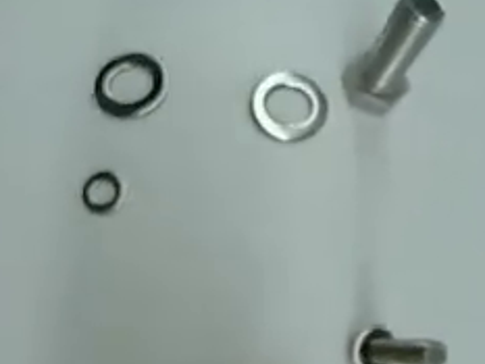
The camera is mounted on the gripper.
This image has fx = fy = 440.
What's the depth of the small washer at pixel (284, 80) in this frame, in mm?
About 206 mm from the camera.
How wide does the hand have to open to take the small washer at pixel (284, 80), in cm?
My estimate is 3 cm.
